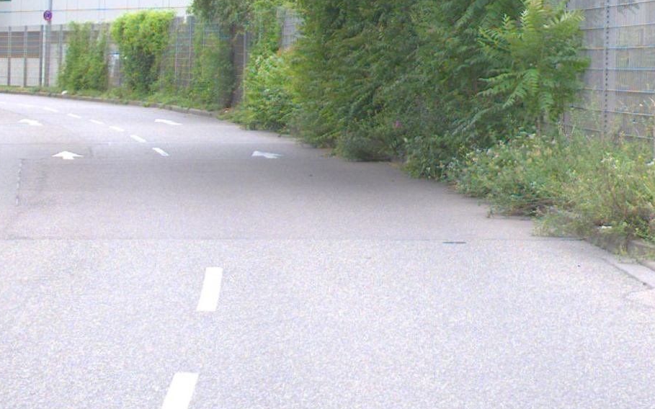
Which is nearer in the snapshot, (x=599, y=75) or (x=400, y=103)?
(x=599, y=75)

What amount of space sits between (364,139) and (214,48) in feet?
114

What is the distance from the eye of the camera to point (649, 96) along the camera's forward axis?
22.6 m

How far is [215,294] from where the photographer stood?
1641 centimetres

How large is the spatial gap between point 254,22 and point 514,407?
49.4 metres

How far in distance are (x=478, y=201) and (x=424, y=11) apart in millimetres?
5599

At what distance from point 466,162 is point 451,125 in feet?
3.69

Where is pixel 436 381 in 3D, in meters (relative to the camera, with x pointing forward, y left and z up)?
(12.12, -0.53, -0.86)

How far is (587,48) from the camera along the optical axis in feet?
83.5

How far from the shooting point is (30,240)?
2150cm

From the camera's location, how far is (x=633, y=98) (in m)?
23.5

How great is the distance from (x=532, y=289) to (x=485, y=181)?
407 inches

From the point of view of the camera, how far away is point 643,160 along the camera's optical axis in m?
20.3

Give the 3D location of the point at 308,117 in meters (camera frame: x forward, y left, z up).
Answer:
(47.56, 0.36, 1.68)

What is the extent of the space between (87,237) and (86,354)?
8266 millimetres

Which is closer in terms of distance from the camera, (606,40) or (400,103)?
(606,40)

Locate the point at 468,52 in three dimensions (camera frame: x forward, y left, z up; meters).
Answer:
(28.49, -1.63, 1.74)

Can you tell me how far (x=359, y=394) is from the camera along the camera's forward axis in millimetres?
11619

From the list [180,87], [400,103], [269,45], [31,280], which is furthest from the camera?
[180,87]

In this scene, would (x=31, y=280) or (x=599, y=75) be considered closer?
(x=31, y=280)

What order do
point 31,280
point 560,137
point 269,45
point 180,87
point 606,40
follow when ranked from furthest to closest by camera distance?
point 180,87 > point 269,45 > point 560,137 > point 606,40 > point 31,280

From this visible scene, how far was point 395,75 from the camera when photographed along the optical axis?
34.7 m

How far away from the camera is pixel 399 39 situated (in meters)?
35.5
